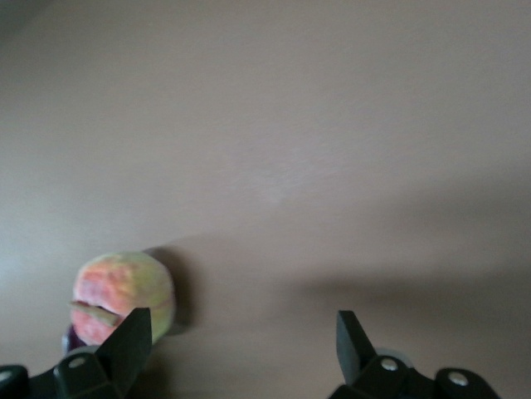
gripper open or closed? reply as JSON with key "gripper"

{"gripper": "open"}

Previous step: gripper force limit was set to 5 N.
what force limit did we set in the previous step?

The gripper force limit was set to 5 N.

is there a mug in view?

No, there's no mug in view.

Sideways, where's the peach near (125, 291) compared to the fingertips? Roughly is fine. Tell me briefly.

9cm to the left or so.

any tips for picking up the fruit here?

Use a light grip and close slowly so it doesn't get bruised or dented.

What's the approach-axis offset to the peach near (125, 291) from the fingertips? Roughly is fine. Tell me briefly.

About 6cm.

